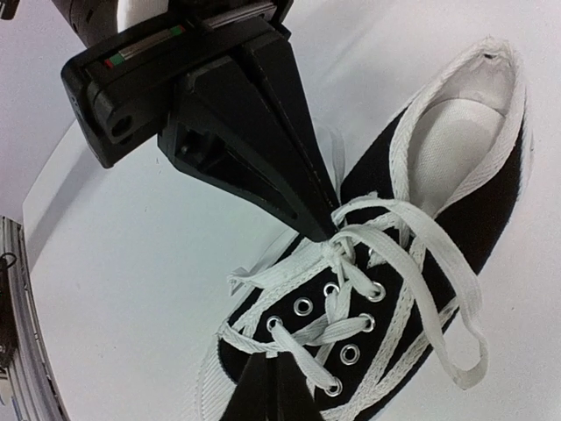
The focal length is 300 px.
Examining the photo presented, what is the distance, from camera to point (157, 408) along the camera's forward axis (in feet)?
0.602

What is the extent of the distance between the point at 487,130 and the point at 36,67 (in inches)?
23.44

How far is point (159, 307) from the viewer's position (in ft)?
0.709

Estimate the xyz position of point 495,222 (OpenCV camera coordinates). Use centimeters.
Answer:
(8.3, 0.4, 9.2)

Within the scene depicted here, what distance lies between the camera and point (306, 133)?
10.7 centimetres

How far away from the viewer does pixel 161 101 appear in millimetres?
89

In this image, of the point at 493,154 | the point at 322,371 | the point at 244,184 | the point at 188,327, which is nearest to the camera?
the point at 493,154

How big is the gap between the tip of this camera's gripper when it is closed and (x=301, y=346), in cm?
2.9

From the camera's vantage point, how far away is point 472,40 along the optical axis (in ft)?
0.606

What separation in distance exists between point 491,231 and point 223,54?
0.377ft

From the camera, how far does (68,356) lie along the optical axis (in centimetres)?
24.5

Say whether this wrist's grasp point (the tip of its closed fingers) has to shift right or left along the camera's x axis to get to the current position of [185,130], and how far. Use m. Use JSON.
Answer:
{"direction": "left", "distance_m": 0.035}

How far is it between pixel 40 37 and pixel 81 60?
0.482 meters

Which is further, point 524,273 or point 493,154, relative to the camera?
point 524,273

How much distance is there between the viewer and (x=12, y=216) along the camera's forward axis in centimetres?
45.3

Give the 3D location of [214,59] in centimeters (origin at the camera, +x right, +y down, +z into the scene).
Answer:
(-2.0, -5.0, 9.0)

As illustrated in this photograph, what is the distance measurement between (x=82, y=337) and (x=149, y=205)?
6.09 inches

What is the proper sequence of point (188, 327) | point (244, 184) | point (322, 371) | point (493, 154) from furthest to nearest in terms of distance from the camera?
1. point (188, 327)
2. point (244, 184)
3. point (322, 371)
4. point (493, 154)

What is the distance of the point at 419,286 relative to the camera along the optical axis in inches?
3.55

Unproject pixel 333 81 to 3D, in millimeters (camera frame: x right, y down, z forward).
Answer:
(48, -105, 226)

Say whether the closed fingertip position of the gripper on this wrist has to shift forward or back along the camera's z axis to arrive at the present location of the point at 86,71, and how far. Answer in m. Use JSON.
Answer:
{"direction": "back", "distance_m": 0.022}

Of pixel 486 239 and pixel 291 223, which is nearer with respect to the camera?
pixel 486 239

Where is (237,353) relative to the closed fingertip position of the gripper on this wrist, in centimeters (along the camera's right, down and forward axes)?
(-1.7, 1.7, 4.0)

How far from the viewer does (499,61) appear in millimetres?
88

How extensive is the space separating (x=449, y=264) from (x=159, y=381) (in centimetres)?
21.0

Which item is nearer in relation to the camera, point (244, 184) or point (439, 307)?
point (439, 307)

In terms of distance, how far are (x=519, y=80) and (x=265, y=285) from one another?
0.458 feet
